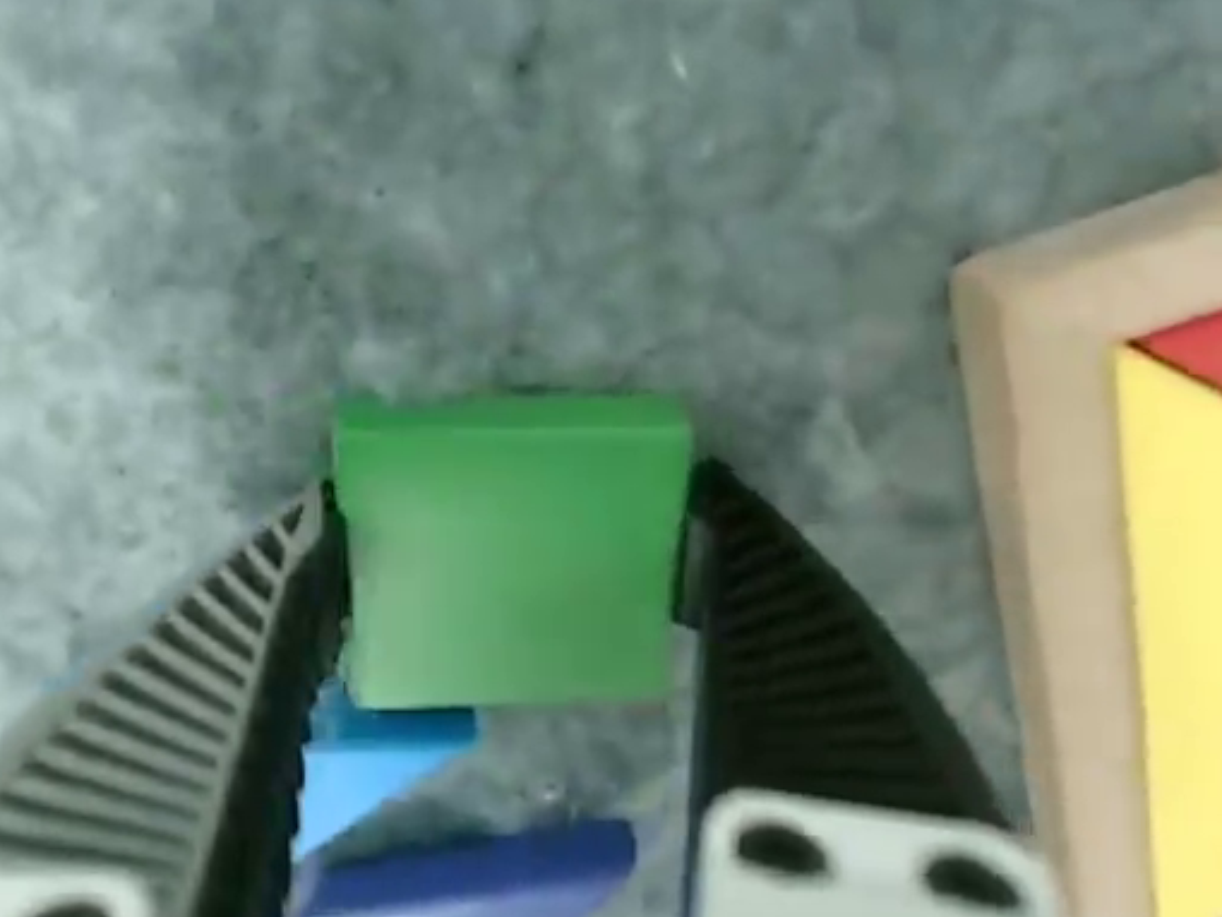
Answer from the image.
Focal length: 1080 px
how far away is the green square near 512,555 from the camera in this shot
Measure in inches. Roughly 4.7 inches from the viewpoint.
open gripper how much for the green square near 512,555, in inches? It measures about 1.4 inches.
